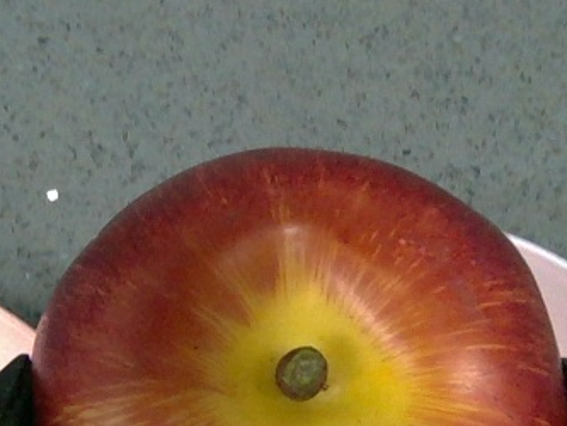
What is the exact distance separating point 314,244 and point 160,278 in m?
0.02

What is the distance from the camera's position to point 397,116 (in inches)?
9.85

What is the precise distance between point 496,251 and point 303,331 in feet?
0.09

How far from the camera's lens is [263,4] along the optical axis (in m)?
0.27

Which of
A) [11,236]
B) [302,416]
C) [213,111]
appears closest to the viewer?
[302,416]

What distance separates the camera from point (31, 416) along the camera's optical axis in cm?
8.5

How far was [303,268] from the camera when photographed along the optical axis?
3.28 inches

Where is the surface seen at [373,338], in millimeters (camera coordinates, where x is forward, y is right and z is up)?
(81, 11, -15)

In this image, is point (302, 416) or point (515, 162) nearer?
point (302, 416)

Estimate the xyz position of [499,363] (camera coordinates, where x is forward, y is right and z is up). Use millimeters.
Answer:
(81, 25, -18)

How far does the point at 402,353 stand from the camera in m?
0.08

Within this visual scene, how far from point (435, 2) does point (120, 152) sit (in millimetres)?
142

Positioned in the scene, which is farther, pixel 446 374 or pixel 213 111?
pixel 213 111

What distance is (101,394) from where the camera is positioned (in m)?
0.08

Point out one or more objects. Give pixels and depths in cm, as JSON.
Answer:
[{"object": "apple", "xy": [331, 253], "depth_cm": 8.4}]

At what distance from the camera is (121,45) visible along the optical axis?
0.25m

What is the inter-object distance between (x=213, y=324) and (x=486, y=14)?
0.24m

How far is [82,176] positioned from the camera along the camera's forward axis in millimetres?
220
